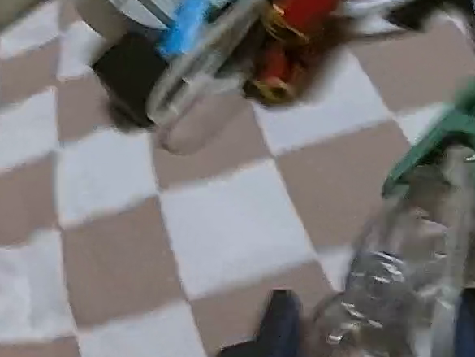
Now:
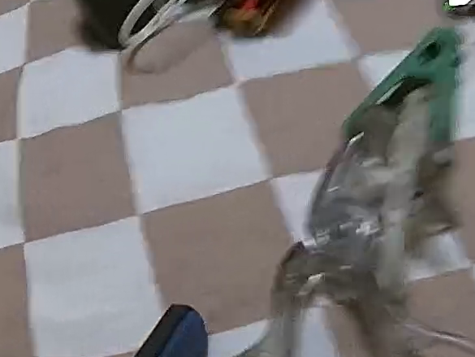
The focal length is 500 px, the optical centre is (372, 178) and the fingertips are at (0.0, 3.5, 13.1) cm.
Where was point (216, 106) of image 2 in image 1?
[255, 181]
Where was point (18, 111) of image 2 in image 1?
[56, 197]
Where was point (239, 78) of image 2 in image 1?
[276, 149]
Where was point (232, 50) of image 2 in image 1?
[265, 119]
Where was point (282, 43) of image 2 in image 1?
[315, 108]
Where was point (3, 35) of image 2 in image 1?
[34, 118]
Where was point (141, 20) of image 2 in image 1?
[169, 96]
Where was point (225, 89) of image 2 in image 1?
[262, 163]
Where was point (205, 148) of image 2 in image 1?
[246, 226]
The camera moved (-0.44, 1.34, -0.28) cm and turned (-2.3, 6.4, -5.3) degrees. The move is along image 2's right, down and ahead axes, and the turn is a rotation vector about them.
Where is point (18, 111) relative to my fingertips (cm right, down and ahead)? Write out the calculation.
Same point in image 1: (56, 197)
Lens distortion: too large to triangulate
Depth ≈ 14.5 cm
Right of the camera ≈ -12.7 cm
Down from the camera ≈ -2.4 cm
From the fingertips = (right, down, depth) - fingertips = (-12.7, -2.4, 14.5) - (0.0, 3.5, 13.1) = (-12.7, -5.9, 1.4) cm
Is that point where the fingertips would close? no
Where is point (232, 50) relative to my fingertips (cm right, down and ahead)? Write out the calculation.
Same point in image 1: (265, 119)
Lens distortion: too large to triangulate
Depth ≈ 16.2 cm
Right of the camera ≈ -4.8 cm
Down from the camera ≈ -4.4 cm
From the fingertips = (right, down, depth) - fingertips = (-4.8, -4.4, 16.2) - (0.0, 3.5, 13.1) = (-4.8, -7.9, 3.1) cm
Is that point where the fingertips would close? no
